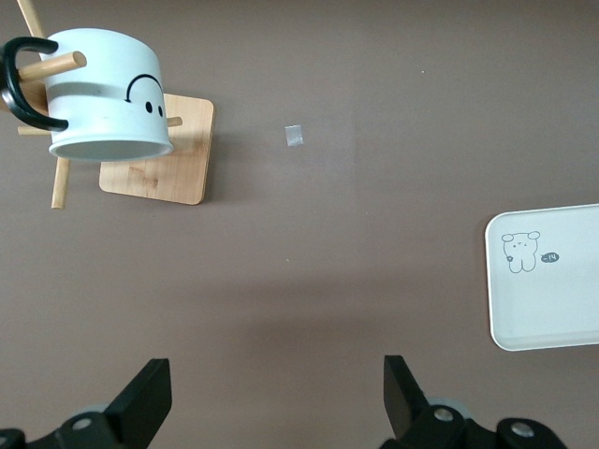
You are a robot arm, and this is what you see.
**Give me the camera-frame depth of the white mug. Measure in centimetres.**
27.2 cm

